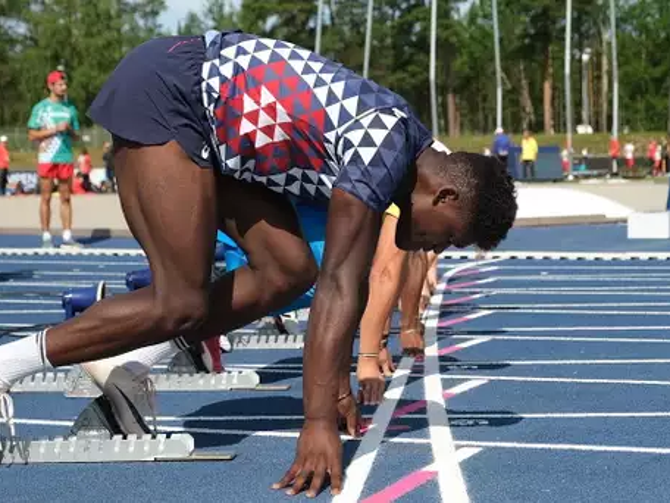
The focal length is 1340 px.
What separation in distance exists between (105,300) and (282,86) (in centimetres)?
89

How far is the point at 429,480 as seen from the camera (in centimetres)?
415

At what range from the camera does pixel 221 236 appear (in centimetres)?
643

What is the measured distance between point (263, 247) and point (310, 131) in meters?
0.57

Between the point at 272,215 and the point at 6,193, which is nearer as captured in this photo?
the point at 272,215

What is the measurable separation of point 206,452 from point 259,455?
0.60 ft

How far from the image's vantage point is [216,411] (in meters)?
5.50

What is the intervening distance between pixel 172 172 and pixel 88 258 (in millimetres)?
11019

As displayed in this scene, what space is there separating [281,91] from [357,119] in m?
0.28

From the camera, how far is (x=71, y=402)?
5.80 meters

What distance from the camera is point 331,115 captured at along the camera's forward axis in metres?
3.96

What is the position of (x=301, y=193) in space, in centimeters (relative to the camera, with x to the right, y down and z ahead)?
(-10, -18, 420)

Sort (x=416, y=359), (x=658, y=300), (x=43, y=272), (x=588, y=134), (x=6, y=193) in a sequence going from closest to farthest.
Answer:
(x=416, y=359) < (x=658, y=300) < (x=43, y=272) < (x=6, y=193) < (x=588, y=134)

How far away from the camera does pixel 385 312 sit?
19.2 ft

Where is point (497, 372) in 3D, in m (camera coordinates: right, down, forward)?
(0.78, 0.58, 6.42)

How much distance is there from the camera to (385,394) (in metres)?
5.84

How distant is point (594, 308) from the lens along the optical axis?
9234mm

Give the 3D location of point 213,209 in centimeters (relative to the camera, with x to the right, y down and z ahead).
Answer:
(-37, -13, 415)

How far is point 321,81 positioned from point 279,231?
596 millimetres

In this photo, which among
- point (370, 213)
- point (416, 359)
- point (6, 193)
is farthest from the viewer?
point (6, 193)

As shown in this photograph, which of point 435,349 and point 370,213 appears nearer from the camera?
point 370,213

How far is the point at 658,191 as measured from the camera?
25147mm

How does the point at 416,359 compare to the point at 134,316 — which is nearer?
the point at 134,316
